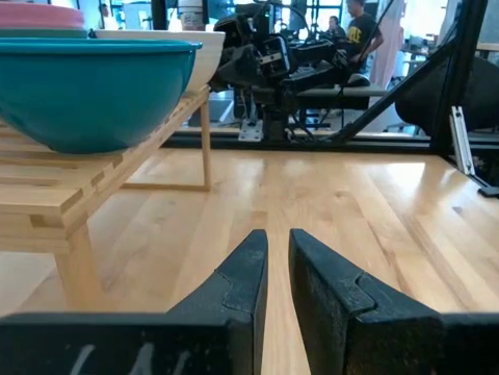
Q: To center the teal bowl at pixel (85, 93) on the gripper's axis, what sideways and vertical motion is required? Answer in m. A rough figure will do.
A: Left: 0.09 m, up: 0.04 m.
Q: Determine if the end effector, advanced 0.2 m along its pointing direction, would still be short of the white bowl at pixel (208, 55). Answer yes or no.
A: Yes.
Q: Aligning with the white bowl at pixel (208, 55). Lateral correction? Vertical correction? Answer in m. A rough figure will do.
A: Left: 0.06 m, up: 0.07 m.
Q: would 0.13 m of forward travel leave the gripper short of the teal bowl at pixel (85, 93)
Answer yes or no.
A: No.
